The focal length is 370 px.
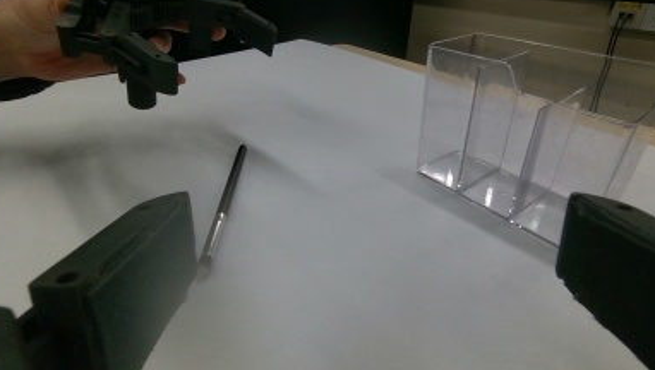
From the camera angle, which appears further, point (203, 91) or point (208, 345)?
point (203, 91)

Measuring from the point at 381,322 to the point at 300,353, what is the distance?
4.2cm

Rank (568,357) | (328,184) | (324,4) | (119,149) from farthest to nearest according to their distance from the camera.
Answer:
(324,4)
(119,149)
(328,184)
(568,357)

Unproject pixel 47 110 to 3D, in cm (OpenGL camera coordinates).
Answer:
(-32.1, 8.6, -43.3)

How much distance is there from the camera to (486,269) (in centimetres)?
21.0

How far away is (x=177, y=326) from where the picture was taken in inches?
7.38

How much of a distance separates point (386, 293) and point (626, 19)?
1399 millimetres

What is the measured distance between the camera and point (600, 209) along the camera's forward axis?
75 mm

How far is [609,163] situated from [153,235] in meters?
0.208

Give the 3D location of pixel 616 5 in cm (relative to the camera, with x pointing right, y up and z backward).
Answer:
(89.8, 55.7, -111.1)

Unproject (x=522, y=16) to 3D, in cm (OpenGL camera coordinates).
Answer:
(73.5, 63.8, -136.5)

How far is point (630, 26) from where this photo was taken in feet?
3.649

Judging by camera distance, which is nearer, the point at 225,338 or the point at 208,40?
the point at 225,338

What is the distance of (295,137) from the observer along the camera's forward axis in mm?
357

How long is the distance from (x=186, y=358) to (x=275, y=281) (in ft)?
0.188

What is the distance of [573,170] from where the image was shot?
0.196 m

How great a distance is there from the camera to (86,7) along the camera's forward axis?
23.0 centimetres

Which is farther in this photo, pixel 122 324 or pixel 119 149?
pixel 119 149

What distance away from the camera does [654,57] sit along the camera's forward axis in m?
1.116

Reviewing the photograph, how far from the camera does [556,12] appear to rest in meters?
1.271

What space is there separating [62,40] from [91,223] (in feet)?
0.387

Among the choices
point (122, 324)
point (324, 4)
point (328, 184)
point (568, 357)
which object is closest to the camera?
point (122, 324)

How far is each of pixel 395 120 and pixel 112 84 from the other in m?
0.379
